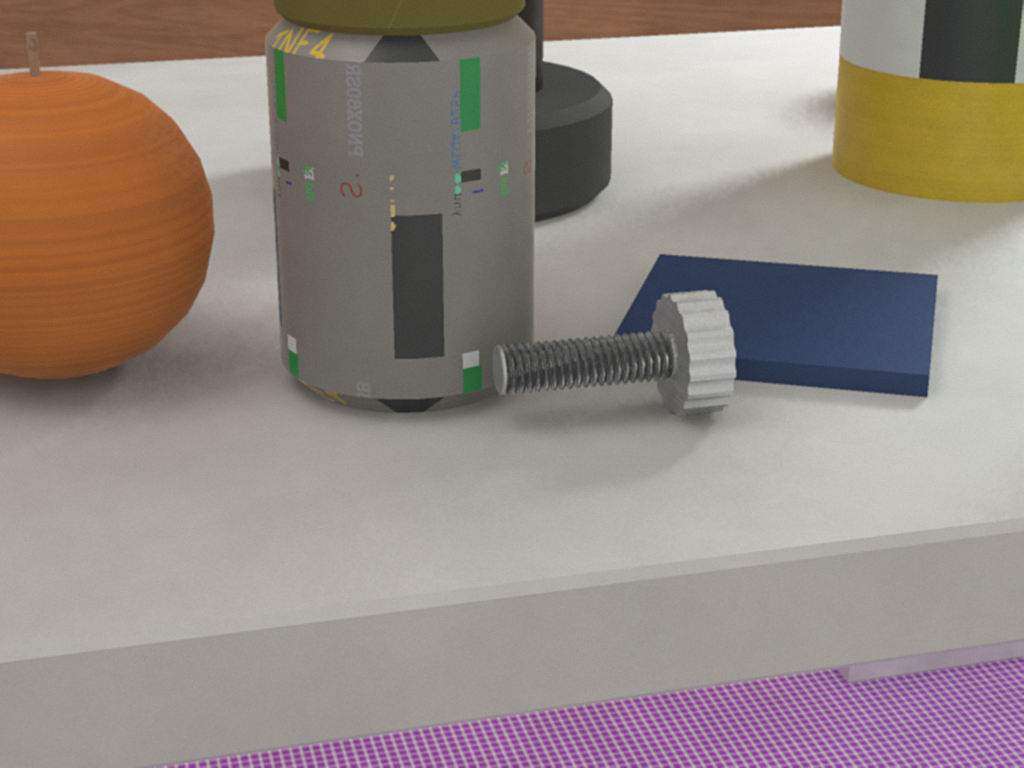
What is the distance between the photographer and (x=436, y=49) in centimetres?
38.8

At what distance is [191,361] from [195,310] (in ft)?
0.129

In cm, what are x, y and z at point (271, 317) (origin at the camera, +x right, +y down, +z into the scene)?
(-6.6, -1.8, 48.5)

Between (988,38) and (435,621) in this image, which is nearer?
(435,621)

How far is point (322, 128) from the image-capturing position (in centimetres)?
39.5

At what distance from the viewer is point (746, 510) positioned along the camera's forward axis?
1.225 ft

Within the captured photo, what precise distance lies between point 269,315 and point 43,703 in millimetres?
180

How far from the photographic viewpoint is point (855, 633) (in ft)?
1.205

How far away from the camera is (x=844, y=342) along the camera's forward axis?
1.476 ft

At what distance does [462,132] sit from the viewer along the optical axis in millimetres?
395

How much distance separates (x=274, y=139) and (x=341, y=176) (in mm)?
25

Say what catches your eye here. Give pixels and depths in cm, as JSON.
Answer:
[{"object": "tile", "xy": [809, 321], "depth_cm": 46.4}]

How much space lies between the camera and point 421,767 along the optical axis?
174.8cm

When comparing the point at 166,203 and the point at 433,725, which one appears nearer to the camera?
the point at 433,725

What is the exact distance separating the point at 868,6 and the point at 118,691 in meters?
0.371

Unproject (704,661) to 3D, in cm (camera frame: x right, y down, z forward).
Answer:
(3.9, 5.6, 36.0)

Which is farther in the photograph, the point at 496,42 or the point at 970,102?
the point at 970,102

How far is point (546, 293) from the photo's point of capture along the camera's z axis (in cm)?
50.3
